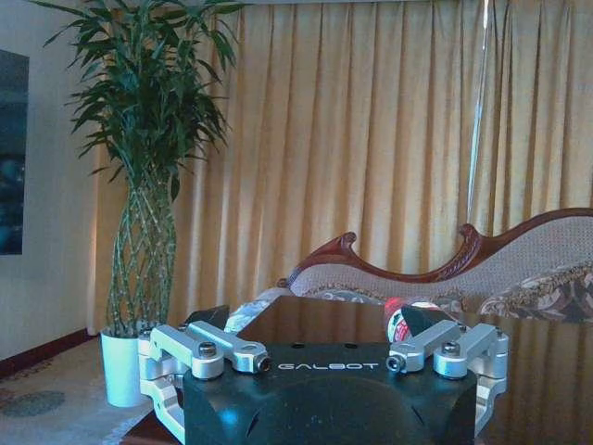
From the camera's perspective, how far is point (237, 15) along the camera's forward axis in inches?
93.41

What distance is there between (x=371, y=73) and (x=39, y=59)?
1950 millimetres

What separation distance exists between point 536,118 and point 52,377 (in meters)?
3.147

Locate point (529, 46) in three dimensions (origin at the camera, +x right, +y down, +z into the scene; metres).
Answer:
(1.384, -1.084, 2.175)

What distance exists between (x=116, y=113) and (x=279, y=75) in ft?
3.573

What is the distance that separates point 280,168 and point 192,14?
3.215 ft

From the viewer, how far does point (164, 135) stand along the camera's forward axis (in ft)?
5.745

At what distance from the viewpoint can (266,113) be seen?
2380 millimetres

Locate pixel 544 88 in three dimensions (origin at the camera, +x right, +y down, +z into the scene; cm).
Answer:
(146.8, -83.0, 216.7)

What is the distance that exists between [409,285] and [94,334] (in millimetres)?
2199

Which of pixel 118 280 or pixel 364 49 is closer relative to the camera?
pixel 118 280

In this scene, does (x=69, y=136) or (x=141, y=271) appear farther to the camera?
(x=69, y=136)

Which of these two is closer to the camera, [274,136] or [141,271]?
[141,271]

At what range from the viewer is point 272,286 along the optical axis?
7.849 feet

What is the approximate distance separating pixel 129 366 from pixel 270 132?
157.0cm

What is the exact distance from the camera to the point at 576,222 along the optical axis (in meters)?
1.633

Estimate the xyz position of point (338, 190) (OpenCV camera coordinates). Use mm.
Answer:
(251, -232, 2320)

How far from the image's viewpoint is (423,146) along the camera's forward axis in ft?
7.358

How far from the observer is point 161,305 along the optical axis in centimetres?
187.6

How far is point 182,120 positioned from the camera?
174.5 centimetres

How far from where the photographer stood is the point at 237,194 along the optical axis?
2.414 meters
